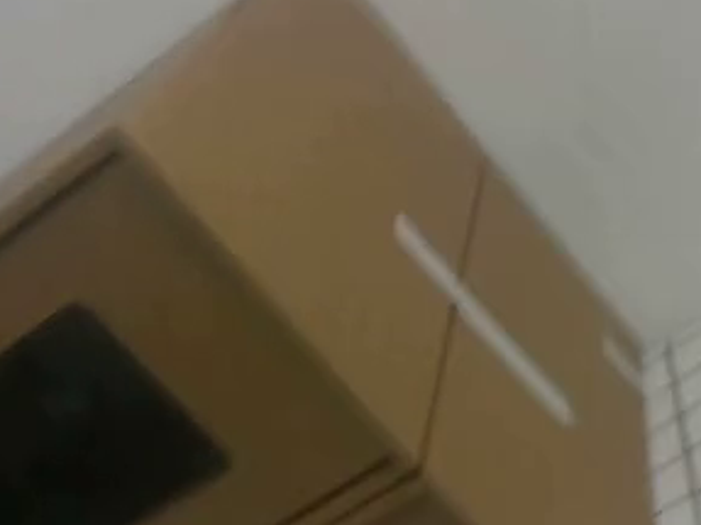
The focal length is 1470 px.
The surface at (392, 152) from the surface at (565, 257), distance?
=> 18.2 centimetres.
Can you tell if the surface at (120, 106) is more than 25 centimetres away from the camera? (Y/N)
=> Y.
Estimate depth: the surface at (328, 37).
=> 66.0 centimetres.
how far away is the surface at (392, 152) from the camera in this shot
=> 63.7 centimetres.
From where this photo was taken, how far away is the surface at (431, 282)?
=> 57.9 centimetres.
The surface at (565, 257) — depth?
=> 78.5 centimetres.
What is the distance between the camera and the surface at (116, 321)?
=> 45.3 centimetres.
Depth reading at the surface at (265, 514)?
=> 47.6 centimetres.
